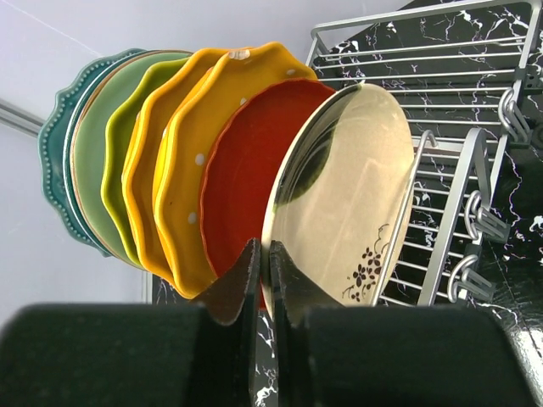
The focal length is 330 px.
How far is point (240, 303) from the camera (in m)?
0.077
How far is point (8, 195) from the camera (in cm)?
58.1
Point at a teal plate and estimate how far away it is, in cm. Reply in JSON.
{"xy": [52, 136], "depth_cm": 25.5}
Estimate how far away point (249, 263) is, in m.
0.110
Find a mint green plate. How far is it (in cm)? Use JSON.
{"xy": [86, 154], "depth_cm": 22.7}
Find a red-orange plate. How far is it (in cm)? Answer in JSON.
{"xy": [251, 146], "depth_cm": 21.6}
